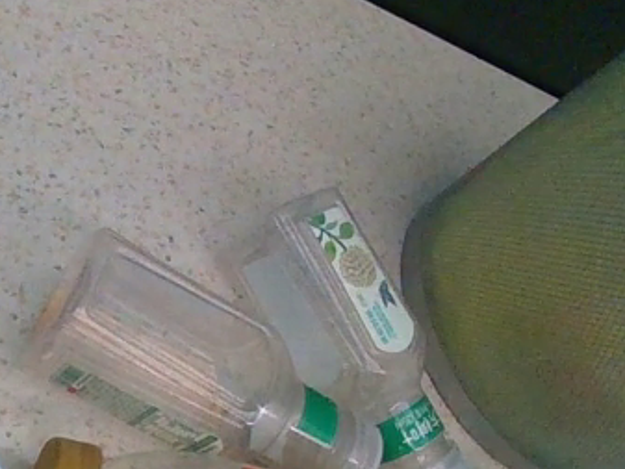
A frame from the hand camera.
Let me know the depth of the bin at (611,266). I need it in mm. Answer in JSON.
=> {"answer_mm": 357}
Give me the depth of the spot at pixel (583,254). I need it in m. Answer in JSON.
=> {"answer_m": 0.369}
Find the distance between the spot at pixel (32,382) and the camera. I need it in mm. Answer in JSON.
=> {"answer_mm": 290}
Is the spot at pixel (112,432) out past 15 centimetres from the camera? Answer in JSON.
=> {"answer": true}
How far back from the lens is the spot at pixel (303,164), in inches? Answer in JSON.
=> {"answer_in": 18.2}
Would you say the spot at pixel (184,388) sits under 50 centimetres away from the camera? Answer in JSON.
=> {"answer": true}
